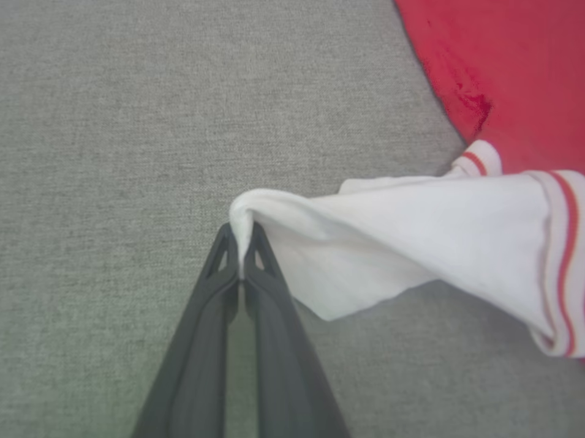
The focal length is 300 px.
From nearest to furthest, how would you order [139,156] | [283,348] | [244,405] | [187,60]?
[283,348] → [244,405] → [139,156] → [187,60]

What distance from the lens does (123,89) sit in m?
0.140

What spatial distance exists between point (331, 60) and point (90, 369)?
181 millimetres

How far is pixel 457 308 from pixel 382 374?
4.0 cm

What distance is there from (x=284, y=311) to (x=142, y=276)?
0.068 meters

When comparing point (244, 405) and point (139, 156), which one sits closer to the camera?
point (244, 405)

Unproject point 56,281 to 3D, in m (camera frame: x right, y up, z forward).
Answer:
(-0.090, -0.024, 0.103)

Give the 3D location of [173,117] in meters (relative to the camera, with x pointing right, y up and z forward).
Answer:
(-0.057, 0.049, 0.136)

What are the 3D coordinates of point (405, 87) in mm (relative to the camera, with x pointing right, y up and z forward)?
(59, 69, 162)

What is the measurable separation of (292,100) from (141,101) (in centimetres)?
7.5

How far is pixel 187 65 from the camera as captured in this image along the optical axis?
15.1cm

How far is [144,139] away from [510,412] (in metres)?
0.183

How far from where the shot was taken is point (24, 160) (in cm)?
11.8

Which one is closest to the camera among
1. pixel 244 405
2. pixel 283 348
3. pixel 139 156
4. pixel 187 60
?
pixel 283 348

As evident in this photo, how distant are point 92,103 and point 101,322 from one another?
106 mm

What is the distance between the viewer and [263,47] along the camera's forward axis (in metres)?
0.163

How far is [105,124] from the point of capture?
131mm

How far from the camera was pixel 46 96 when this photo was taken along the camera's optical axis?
5.24 inches

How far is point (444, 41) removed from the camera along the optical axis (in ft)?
0.563

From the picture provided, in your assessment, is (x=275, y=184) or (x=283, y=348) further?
(x=275, y=184)

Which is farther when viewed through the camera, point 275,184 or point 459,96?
point 459,96

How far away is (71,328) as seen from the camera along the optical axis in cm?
9.9

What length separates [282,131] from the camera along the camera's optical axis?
5.54 inches
